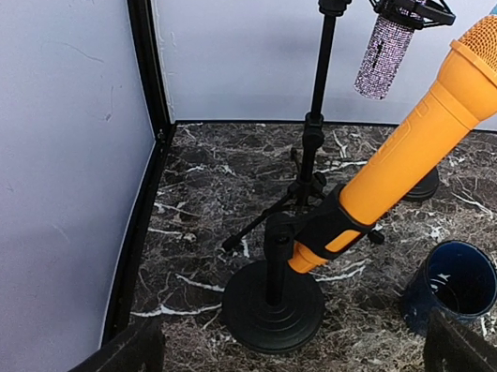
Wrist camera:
Q1. Seen from the wrist camera, if the arm fetches the dark blue cup located at (458, 280) and brings it back to the gripper's starting point, is the trip out a move to the left?
A: yes B: no
A1. B: no

Q2. If the camera image were accidentally flipped horizontally once, which side of the gripper would the dark blue cup located at (458, 280) be on, left or right?
A: right B: left
A2. B: left

